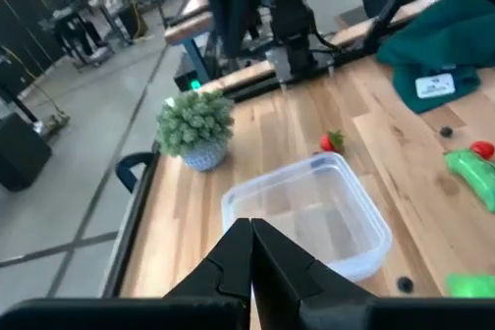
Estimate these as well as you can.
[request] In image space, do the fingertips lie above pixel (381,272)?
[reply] yes
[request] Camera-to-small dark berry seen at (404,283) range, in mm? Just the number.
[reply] 318
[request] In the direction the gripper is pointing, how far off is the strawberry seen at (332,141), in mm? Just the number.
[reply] 382
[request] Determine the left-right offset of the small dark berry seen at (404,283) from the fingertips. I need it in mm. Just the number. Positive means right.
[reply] 168
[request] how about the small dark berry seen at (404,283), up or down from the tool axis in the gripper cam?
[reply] down
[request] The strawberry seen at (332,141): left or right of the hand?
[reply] right
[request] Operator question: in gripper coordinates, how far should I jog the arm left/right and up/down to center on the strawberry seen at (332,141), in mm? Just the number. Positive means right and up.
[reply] [151, -56]
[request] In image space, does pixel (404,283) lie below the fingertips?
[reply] yes
